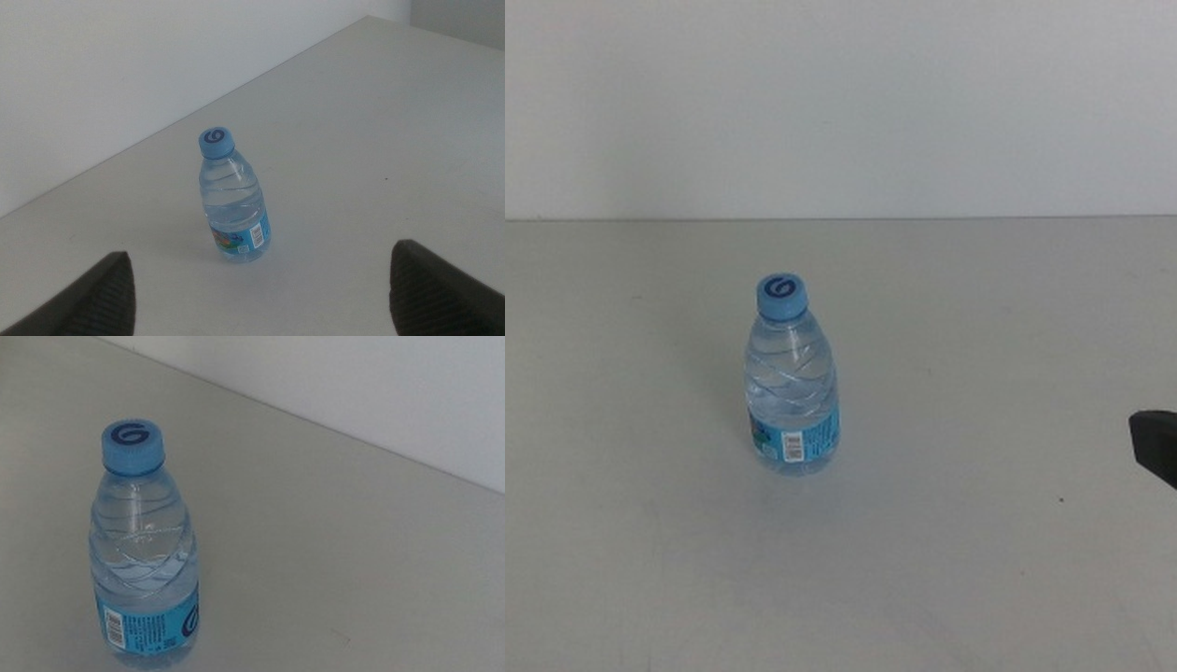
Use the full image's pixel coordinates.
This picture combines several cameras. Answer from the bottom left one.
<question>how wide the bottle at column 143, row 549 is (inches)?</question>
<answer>2.3 inches</answer>
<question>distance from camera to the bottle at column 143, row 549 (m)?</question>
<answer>0.379 meters</answer>
